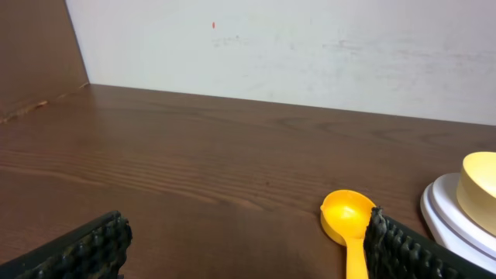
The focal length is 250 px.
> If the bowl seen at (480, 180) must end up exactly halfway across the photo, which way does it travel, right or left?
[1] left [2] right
[1] left
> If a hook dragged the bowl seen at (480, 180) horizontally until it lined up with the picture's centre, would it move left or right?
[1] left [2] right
[1] left
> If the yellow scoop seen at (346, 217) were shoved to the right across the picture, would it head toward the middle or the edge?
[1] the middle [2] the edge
[2] the edge
